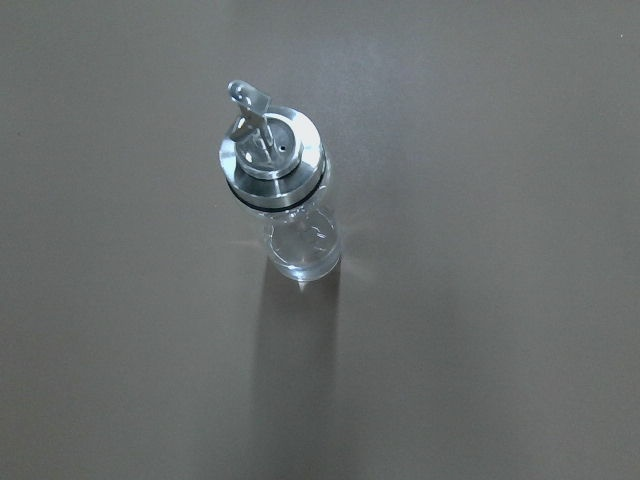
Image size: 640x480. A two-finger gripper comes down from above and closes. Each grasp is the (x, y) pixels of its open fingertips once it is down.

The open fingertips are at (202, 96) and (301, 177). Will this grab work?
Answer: Yes

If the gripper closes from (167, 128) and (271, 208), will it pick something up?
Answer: No

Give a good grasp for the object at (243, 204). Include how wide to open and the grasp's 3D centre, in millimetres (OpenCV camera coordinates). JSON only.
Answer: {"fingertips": [[213, 161], [307, 107]], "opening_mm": 49, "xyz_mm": [-27, -47, 210]}

